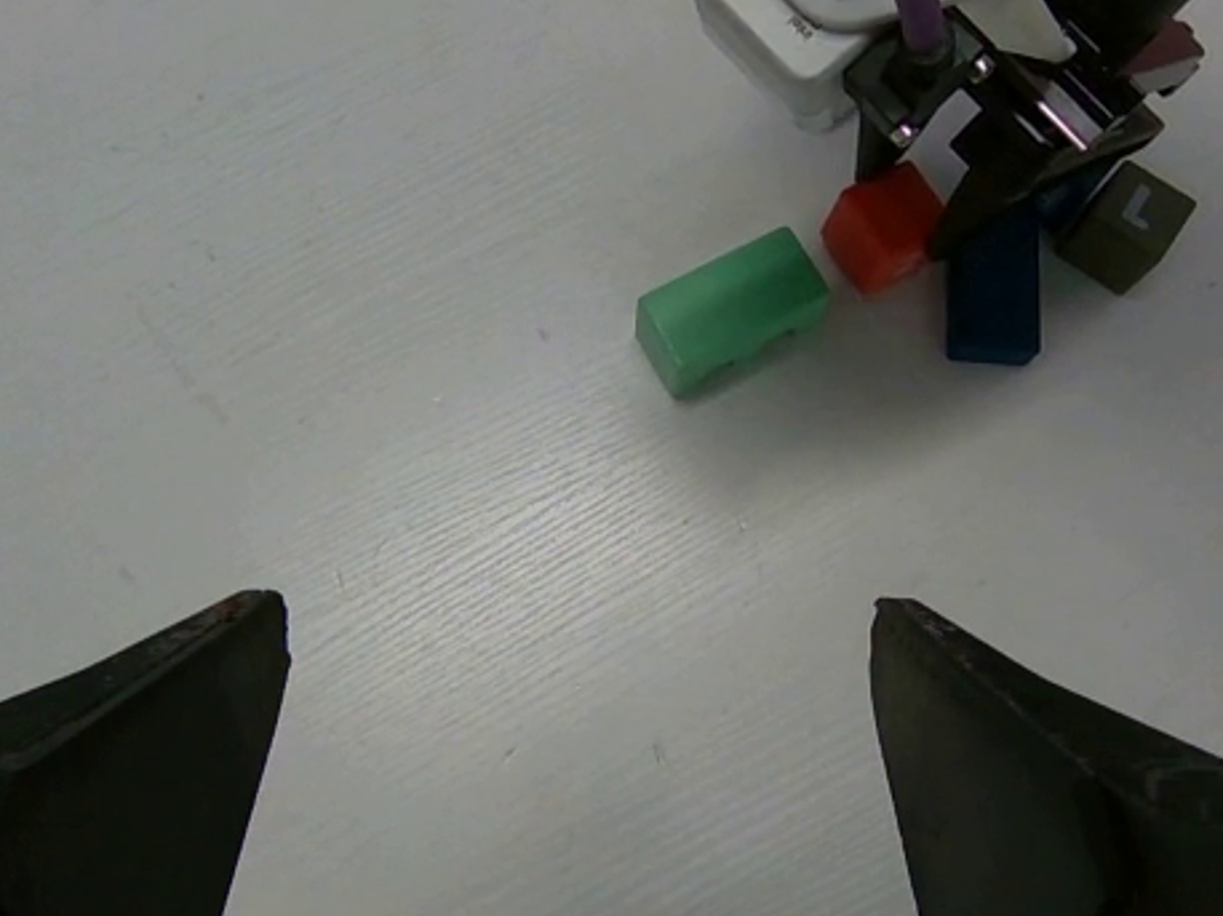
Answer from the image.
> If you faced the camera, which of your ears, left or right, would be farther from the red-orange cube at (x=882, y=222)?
right
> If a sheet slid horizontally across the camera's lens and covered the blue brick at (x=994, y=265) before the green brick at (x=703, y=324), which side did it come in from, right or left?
right
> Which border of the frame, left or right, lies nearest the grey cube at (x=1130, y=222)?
right
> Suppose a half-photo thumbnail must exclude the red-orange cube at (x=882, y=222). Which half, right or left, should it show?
left
